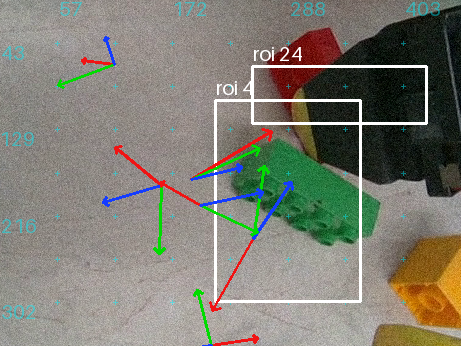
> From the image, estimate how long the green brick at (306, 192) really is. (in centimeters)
7.1 cm
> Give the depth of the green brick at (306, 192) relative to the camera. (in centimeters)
21.5 cm
